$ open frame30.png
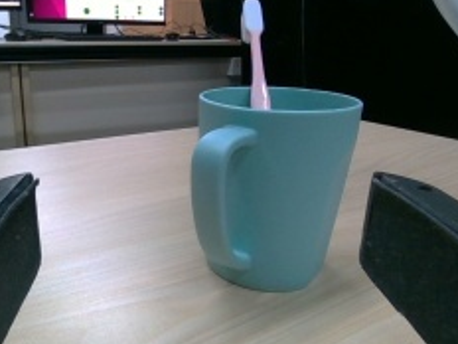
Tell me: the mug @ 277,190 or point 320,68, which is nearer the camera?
the mug @ 277,190
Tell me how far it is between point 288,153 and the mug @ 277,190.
~0.8 inches
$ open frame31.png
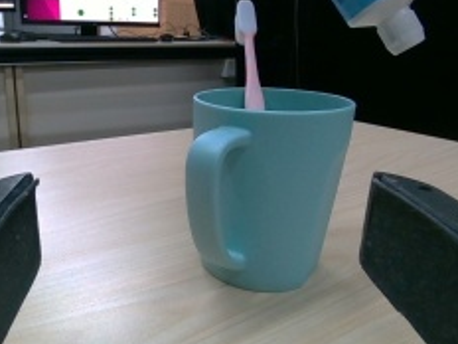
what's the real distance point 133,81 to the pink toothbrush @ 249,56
~55.2 inches
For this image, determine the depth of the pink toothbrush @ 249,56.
~11.1 inches
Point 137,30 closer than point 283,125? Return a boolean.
false
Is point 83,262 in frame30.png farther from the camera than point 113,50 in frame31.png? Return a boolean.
false
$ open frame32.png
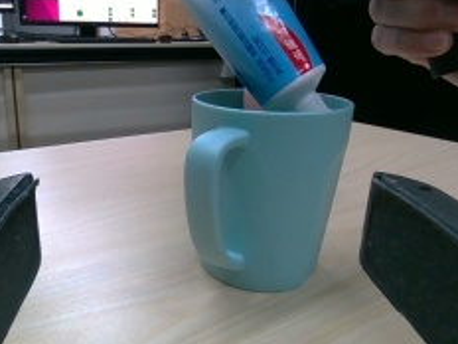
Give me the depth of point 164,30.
~85.4 inches
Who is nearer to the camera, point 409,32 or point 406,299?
point 406,299
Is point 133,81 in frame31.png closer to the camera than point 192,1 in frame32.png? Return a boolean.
false
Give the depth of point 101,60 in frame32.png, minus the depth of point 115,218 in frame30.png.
33.2 inches
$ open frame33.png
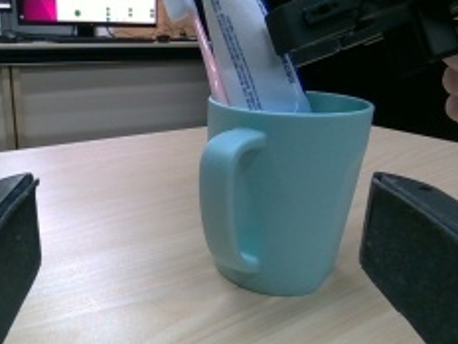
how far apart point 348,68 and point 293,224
~53.1 inches
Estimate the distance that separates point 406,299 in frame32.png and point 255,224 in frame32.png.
~5.1 inches
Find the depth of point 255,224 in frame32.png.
~8.7 inches
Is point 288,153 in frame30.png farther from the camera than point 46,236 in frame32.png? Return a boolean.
false
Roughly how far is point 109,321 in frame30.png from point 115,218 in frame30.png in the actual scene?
~4.7 inches
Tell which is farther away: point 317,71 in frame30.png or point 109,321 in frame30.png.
point 317,71 in frame30.png
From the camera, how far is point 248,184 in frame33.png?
~8.4 inches
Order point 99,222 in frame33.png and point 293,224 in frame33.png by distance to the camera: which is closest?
point 293,224 in frame33.png
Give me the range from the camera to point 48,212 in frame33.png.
~12.5 inches
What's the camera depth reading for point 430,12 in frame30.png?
~50.4 inches
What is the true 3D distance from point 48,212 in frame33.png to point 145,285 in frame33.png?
~5.1 inches
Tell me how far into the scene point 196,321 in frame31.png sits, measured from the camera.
~8.3 inches
